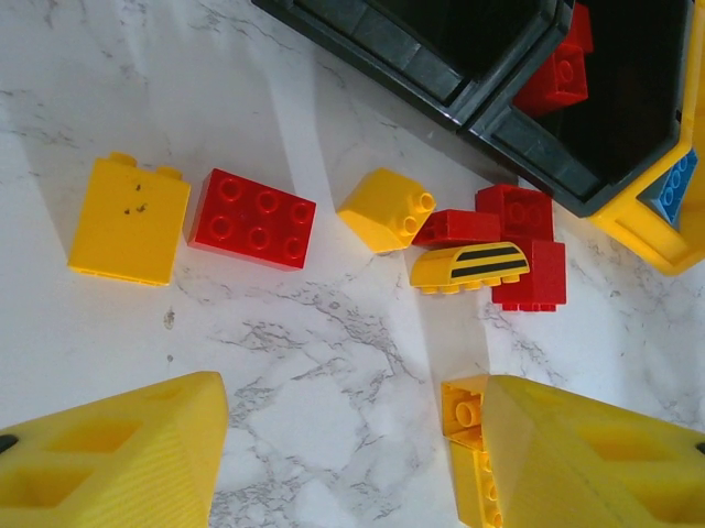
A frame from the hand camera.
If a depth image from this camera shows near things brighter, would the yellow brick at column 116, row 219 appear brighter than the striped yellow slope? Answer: Yes
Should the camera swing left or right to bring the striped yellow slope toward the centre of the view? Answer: Right
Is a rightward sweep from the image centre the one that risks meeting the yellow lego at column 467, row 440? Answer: Yes
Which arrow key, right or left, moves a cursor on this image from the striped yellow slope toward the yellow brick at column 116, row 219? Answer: Left
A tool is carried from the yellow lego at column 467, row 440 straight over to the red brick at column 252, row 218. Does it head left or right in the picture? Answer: Left
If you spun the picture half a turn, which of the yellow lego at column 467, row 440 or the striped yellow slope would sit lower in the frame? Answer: The striped yellow slope
